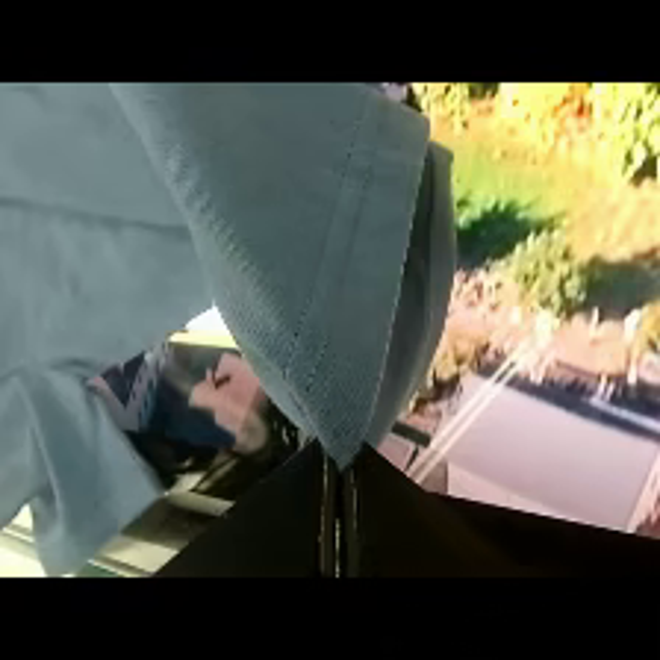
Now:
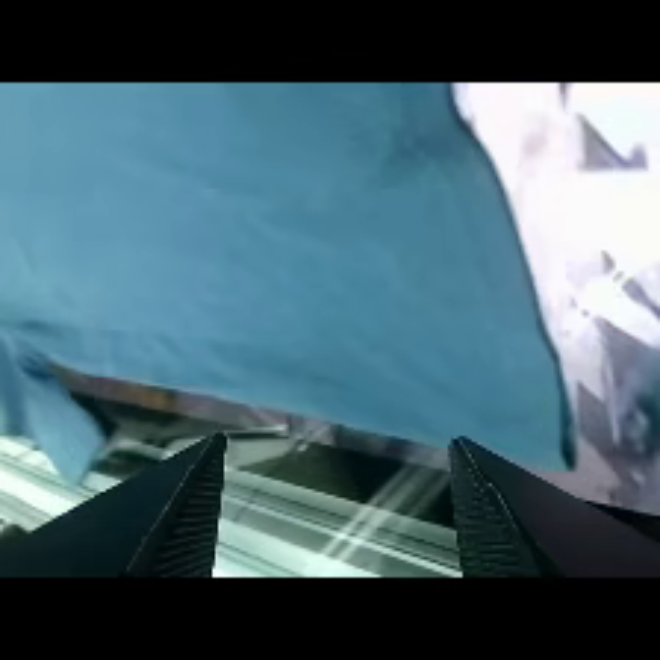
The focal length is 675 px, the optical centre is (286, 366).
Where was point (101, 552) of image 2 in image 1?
on the gripper
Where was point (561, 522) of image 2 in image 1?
on the gripper
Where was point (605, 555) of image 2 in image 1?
on the gripper
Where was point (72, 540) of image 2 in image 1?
on the gripper
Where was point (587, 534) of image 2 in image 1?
on the gripper
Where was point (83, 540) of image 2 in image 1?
on the gripper
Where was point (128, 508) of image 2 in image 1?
on the gripper
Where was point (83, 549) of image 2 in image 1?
on the gripper
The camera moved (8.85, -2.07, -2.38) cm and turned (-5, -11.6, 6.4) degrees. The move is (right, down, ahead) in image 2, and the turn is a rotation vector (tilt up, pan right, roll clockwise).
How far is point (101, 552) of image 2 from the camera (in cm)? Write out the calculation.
Same point in image 1: it moves with the camera, so can't triangulate
Depth ≈ 11.9 cm
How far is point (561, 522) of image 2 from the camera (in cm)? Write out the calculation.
Same point in image 1: it moves with the camera, so can't triangulate
Depth ≈ 12.6 cm
